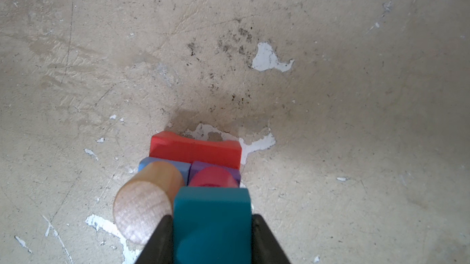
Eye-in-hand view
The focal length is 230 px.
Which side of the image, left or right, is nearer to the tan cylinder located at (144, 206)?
left
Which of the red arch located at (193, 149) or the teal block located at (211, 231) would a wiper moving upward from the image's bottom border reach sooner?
the teal block
